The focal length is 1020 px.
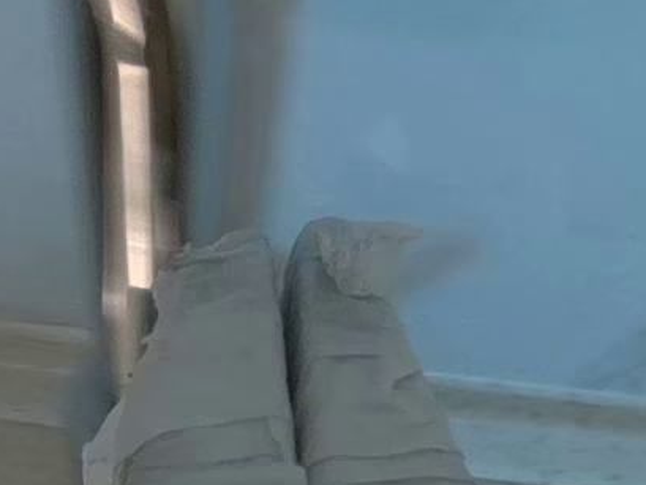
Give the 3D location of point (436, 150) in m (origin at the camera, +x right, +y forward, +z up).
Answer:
(0.029, 0.282, 0.024)

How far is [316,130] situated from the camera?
27.8 cm

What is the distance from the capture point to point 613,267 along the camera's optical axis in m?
0.310

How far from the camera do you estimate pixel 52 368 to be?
1.144ft

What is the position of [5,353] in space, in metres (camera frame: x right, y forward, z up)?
(-0.111, 0.342, -0.038)

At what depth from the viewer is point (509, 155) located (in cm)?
28.2

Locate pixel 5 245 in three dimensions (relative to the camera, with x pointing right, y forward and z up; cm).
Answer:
(-10.1, 31.4, -0.1)

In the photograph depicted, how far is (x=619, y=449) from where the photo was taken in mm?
362

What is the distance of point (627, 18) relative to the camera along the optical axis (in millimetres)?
253

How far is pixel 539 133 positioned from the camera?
27.7cm

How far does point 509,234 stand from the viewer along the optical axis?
30.2cm

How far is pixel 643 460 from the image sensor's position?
36.6 centimetres
